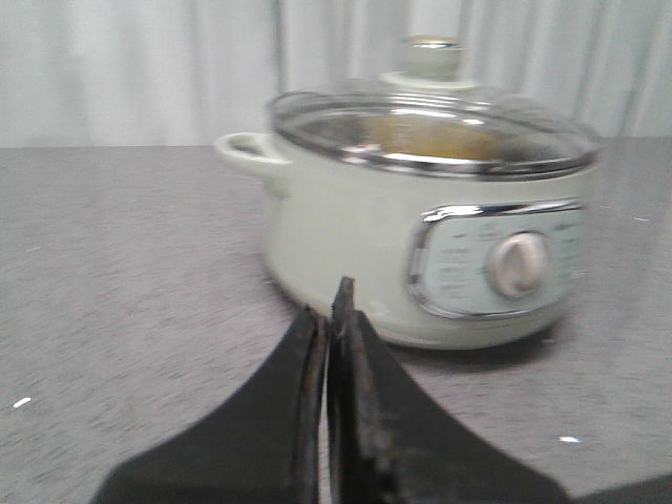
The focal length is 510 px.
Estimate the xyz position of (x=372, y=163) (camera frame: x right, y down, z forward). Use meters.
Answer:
(0.020, -0.038, 0.295)

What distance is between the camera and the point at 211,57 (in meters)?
0.724

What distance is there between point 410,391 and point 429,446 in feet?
0.061

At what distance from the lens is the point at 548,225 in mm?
300

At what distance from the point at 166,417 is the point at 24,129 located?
58.4 cm

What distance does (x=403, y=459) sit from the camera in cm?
6.2

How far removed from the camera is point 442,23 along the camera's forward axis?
31.41 inches

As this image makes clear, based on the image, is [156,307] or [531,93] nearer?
[156,307]

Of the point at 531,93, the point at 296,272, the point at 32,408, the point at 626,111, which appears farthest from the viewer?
the point at 626,111

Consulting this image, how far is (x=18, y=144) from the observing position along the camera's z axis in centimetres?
71.3

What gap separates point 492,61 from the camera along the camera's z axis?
84.9 centimetres

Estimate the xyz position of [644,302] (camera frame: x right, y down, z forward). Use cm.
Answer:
(25.6, 6.2, 43.2)

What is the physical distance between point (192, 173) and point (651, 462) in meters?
0.556

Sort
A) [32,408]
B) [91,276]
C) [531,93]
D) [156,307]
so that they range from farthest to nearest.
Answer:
1. [531,93]
2. [91,276]
3. [156,307]
4. [32,408]

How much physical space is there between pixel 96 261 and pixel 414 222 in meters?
0.292

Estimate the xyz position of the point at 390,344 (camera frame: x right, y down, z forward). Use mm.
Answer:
(37, 80, 357)

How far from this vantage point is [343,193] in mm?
307

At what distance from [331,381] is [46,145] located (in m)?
0.740

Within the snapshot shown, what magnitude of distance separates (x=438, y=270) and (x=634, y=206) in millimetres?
463

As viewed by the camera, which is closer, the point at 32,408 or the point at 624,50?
the point at 32,408

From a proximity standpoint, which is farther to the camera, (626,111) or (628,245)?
(626,111)

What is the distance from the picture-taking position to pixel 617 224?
58.4cm

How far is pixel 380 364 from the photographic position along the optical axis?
0.094 m
